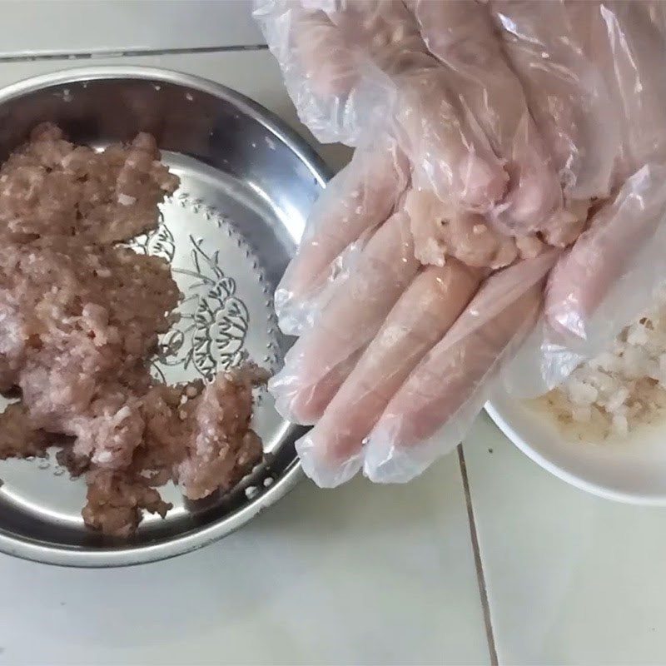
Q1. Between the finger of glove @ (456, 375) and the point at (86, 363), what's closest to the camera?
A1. The finger of glove @ (456, 375) is nearer.

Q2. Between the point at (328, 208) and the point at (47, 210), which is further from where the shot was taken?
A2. The point at (47, 210), I'd say.

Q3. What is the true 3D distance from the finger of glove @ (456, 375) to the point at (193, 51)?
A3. 21.3 centimeters or so.

